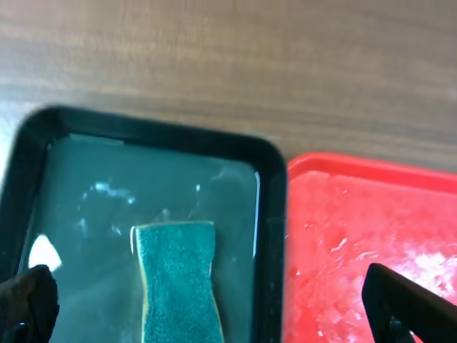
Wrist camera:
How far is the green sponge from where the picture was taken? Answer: about 204 mm
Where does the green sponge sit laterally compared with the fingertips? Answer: 21 mm to the left
